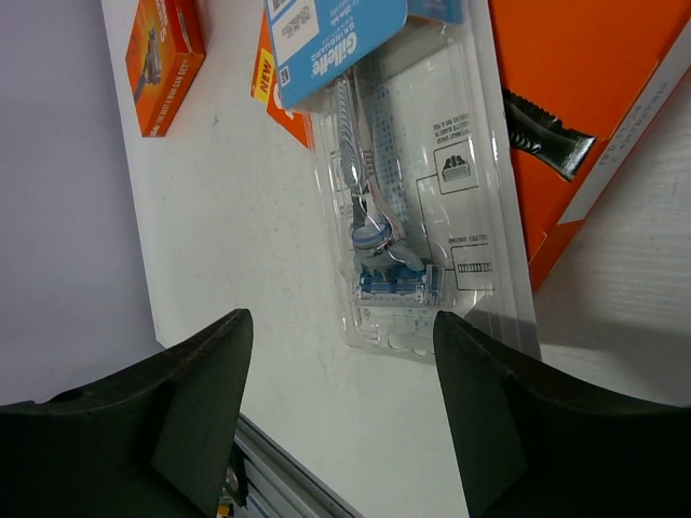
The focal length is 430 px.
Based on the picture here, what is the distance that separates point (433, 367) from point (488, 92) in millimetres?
129

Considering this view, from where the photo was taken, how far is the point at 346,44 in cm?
13.1

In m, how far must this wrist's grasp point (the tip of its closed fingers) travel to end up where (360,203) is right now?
0.043

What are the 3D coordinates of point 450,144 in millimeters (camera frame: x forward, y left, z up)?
(141, -36, 38)

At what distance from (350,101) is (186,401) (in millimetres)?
113

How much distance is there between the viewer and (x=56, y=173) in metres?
0.668

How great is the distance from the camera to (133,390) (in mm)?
76

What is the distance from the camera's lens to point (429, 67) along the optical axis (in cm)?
13.8

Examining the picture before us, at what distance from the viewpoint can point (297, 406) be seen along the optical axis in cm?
33.2

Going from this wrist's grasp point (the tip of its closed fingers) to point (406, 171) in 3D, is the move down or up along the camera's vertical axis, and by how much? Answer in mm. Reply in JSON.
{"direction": "up", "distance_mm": 51}

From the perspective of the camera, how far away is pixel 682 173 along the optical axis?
4.52 inches

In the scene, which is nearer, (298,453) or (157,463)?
(157,463)

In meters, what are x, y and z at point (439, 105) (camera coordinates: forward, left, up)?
(0.140, -0.032, 0.050)

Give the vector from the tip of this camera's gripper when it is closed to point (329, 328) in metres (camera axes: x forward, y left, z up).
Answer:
(0.126, 0.006, -0.027)

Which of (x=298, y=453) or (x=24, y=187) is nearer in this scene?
(x=298, y=453)

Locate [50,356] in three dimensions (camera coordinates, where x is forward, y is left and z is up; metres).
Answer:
(0.677, 0.472, -0.160)

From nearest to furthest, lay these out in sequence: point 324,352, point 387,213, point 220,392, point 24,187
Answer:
point 220,392
point 387,213
point 324,352
point 24,187

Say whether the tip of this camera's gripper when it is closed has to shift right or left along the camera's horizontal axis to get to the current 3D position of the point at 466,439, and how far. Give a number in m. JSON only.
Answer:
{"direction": "right", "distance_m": 0.034}

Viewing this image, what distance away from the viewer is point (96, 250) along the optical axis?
0.706 m

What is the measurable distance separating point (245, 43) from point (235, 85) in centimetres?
3.5

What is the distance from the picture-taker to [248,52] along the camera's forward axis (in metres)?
0.301

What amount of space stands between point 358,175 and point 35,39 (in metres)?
0.746

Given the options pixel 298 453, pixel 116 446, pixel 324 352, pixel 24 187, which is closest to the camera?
pixel 116 446

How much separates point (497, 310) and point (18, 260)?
74.7 cm

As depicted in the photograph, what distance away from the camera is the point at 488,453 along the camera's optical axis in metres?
0.091

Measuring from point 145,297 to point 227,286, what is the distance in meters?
0.416
